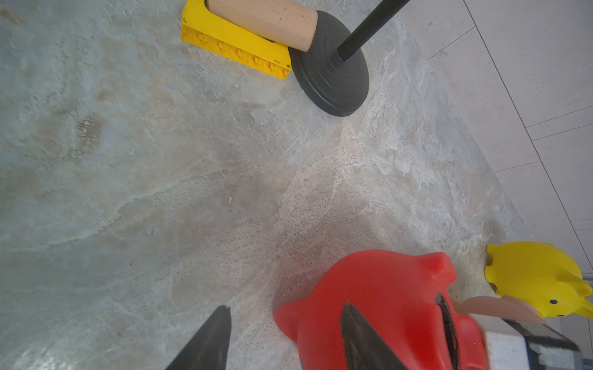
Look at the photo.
Operator: in the photo, which way should the gripper shift sideways to get out of the way of the wooden roller at (266, 21)?
Robot: right
Operator: Using the microphone stand at (334, 80) as the anchor, which vertical direction in the image is the wooden roller at (266, 21)? Answer up or down.
Robot: up
Operator: quick check: the microphone stand at (334, 80) to the left of gripper? Write 1 for yes and 0 for no.
Robot: 0
